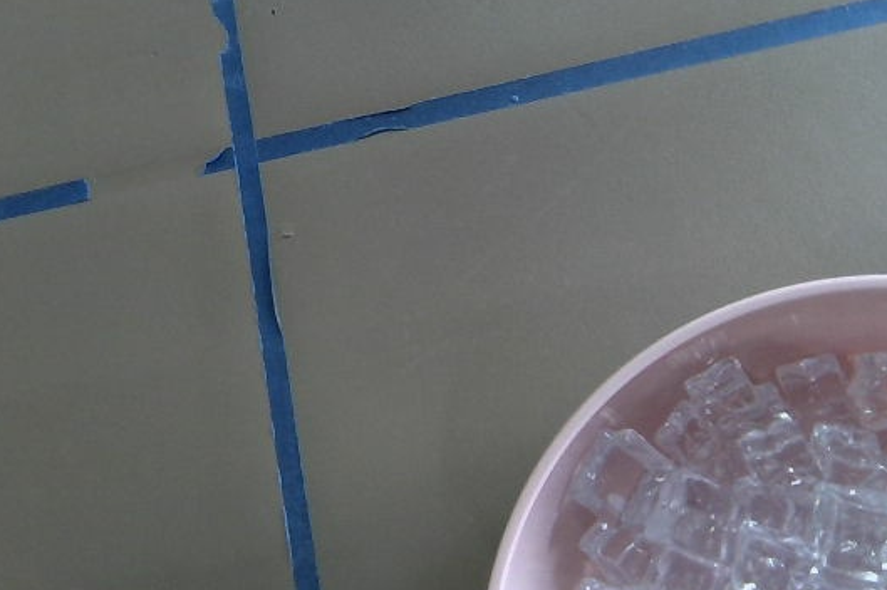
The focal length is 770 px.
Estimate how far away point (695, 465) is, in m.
0.248
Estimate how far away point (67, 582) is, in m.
0.317
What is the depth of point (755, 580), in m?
0.234
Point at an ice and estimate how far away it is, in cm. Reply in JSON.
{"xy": [622, 458], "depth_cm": 25.0}
